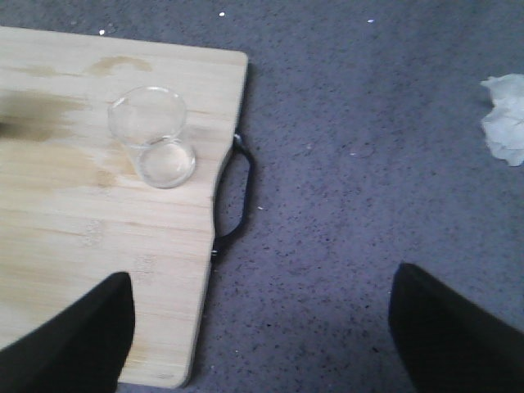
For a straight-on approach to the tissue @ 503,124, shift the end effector 20.3 centimeters right and 0.1 centimeters up.
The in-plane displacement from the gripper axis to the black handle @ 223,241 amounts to 2.9 centimeters left and 6.7 centimeters down.
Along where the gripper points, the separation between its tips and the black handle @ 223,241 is 15.9 centimeters.
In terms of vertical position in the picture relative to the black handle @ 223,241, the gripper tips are further down.
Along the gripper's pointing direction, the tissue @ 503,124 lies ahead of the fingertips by 23.7 centimeters.
